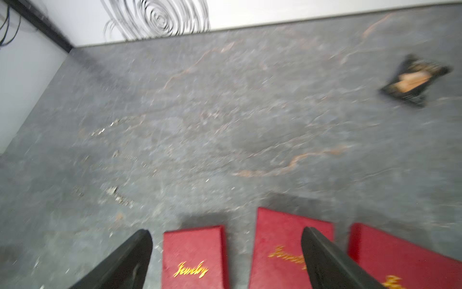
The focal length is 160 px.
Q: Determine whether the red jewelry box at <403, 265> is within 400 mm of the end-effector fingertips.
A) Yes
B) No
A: A)
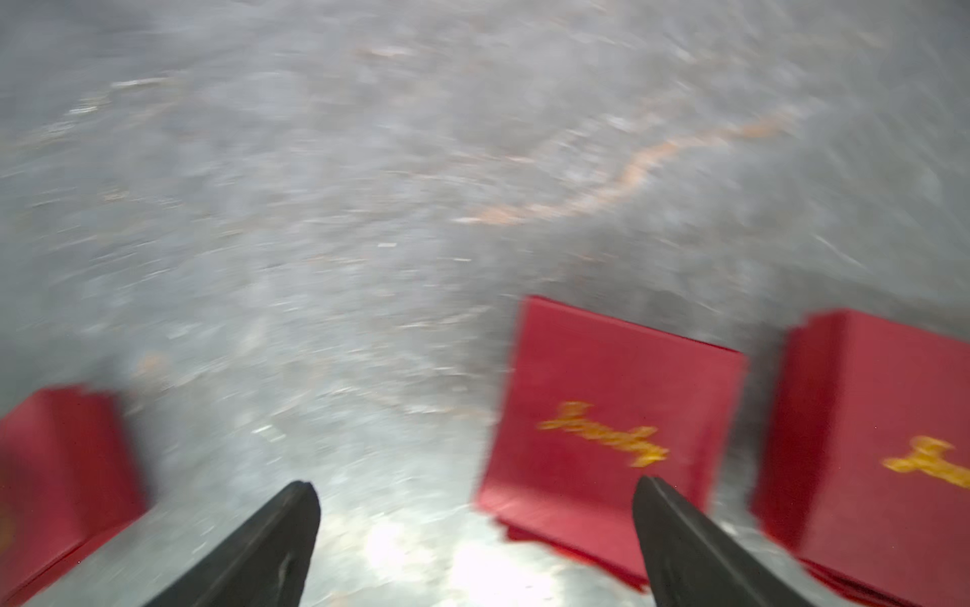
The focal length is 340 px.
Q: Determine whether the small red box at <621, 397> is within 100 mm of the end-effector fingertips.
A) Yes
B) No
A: A)
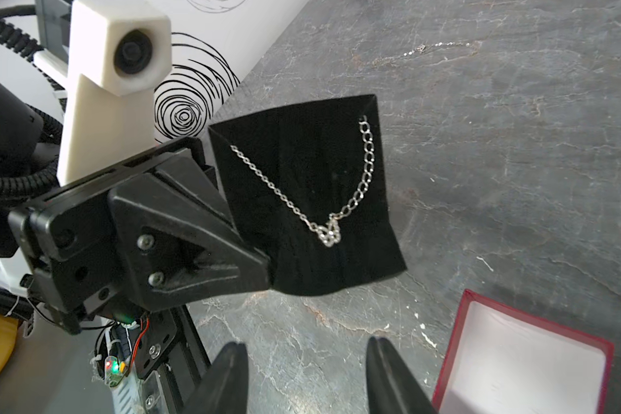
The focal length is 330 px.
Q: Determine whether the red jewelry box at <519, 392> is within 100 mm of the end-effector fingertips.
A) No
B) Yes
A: A)
